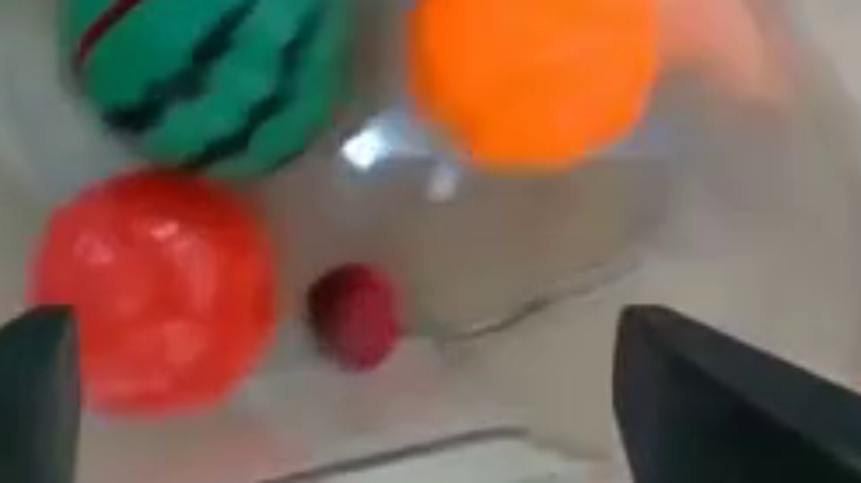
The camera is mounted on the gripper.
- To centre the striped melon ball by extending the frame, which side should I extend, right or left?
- left
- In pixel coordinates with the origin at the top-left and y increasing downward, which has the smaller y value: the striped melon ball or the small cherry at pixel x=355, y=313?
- the striped melon ball
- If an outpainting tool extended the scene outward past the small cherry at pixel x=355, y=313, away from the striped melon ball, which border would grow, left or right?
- right
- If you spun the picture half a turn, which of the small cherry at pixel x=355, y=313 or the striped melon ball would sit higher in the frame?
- the small cherry
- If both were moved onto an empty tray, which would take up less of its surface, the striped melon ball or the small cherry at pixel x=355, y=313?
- the small cherry
